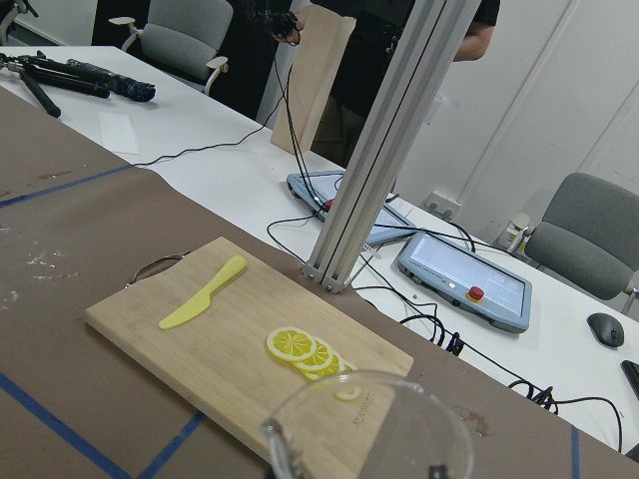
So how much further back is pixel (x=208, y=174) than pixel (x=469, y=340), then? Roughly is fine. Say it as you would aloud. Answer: twenty centimetres
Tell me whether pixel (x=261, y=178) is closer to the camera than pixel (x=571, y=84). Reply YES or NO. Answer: YES
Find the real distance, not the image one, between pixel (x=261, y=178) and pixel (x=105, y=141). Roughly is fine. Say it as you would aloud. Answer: thirty-seven centimetres
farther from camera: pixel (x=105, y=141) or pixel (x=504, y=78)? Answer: pixel (x=504, y=78)
